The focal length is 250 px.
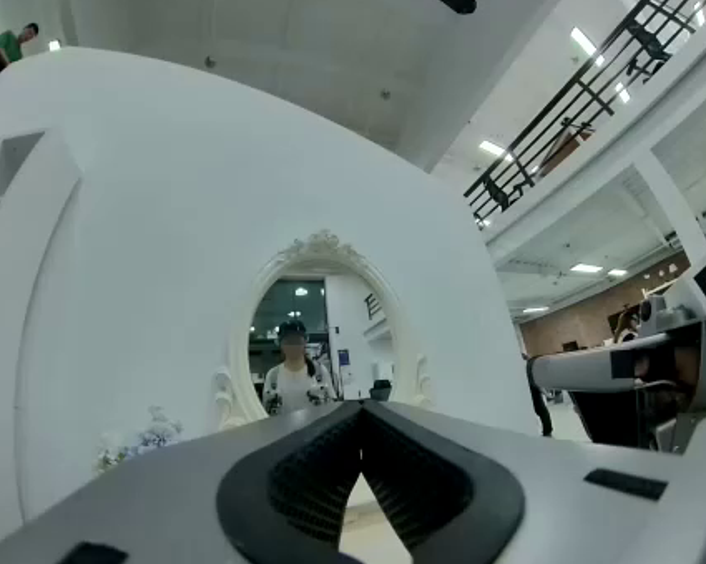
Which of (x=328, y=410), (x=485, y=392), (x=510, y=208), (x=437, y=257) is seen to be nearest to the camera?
(x=328, y=410)

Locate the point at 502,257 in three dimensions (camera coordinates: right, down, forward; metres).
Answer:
(2.169, -0.341, 3.296)

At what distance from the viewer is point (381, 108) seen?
395.8 centimetres

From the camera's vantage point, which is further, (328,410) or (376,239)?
(376,239)

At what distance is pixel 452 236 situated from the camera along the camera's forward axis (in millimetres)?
1145

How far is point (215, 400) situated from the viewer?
55.6cm

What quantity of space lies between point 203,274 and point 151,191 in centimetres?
40.0

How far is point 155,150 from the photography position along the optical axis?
2.558 ft

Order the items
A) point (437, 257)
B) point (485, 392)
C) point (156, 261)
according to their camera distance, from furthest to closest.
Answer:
1. point (437, 257)
2. point (485, 392)
3. point (156, 261)

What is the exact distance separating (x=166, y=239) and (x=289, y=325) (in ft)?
1.571

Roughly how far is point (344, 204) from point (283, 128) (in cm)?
53.6

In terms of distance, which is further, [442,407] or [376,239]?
[376,239]

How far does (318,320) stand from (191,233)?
499 mm

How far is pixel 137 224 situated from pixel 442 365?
3.686ft

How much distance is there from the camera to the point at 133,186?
0.697m

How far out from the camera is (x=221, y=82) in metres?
1.099

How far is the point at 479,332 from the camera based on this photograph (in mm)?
937

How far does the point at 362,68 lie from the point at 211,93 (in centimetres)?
347.3

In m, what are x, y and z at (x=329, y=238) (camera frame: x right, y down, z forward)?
(-0.077, -0.146, 0.818)

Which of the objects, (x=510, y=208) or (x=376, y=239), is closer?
(x=376, y=239)

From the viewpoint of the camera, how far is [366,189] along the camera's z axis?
1.063 metres

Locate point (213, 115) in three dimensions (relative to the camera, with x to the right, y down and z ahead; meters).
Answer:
(-0.665, -0.788, 0.960)

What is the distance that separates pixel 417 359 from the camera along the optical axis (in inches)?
30.36
